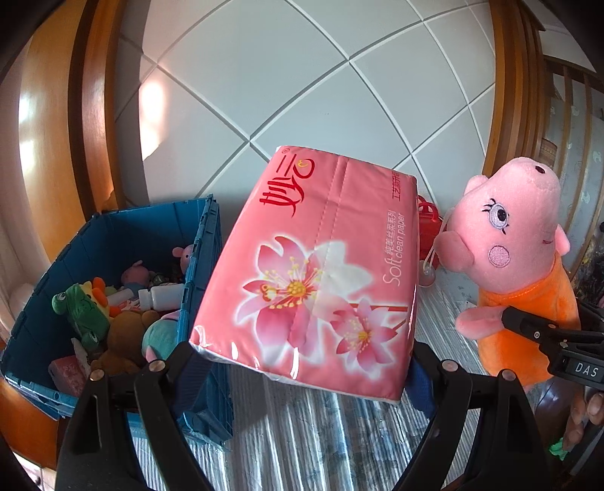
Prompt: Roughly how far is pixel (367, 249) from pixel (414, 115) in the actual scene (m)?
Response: It comes to 0.872 m.

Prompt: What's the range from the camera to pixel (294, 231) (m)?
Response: It's 0.096 m away.

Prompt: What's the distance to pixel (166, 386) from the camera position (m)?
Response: Around 0.061 m.

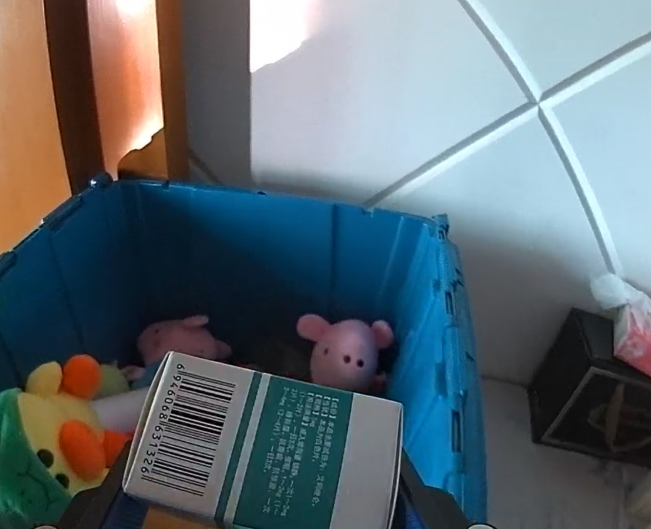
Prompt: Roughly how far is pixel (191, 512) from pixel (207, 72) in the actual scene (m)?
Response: It comes to 0.561 m.

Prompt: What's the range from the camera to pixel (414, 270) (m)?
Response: It's 0.464 m away.

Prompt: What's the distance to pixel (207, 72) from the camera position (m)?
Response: Around 0.528 m.

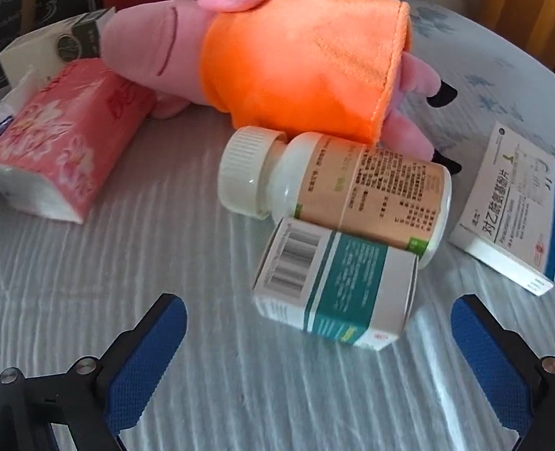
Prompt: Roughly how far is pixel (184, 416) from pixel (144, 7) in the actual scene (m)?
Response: It comes to 0.219 m.

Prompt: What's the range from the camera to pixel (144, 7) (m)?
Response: It's 0.150 m away.

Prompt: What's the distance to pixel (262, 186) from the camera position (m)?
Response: Around 0.142 m.

